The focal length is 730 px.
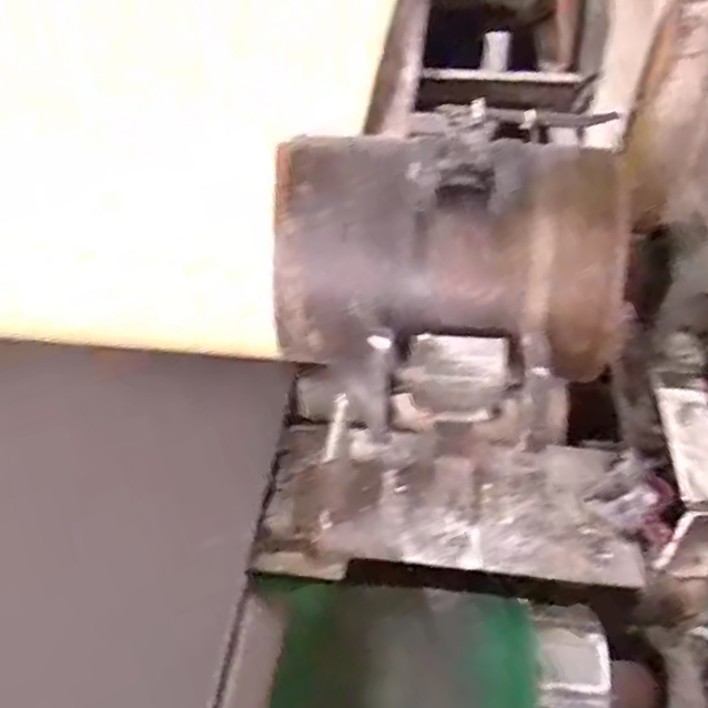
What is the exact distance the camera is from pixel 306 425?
0.785 m

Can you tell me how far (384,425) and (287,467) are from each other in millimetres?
156

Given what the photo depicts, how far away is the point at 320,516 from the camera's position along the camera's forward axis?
712 mm

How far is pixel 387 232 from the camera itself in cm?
65.0

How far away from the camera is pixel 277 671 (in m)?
0.596

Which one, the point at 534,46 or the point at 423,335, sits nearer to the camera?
the point at 423,335

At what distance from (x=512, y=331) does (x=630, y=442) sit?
23.7 cm

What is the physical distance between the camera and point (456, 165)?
610mm

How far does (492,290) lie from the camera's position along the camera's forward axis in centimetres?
64.7

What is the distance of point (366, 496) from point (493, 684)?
0.694 ft

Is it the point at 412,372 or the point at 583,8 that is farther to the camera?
the point at 583,8

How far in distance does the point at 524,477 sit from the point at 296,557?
0.238 m

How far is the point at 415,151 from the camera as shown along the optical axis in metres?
0.611

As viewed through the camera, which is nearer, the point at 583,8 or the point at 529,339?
the point at 529,339

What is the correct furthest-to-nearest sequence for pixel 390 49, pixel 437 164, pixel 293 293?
pixel 390 49 → pixel 293 293 → pixel 437 164

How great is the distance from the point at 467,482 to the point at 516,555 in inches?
3.42

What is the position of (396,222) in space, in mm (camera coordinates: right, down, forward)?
(38, -116, 643)

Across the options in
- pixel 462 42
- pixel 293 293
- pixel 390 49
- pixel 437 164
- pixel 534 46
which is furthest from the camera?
pixel 462 42

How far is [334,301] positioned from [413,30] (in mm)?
1134

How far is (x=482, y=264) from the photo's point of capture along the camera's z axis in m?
0.642

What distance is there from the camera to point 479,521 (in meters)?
0.704

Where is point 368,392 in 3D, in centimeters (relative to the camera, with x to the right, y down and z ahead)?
(1.3, 3.3, 62.2)

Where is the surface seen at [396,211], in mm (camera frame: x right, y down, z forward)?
(37, -125, 638)
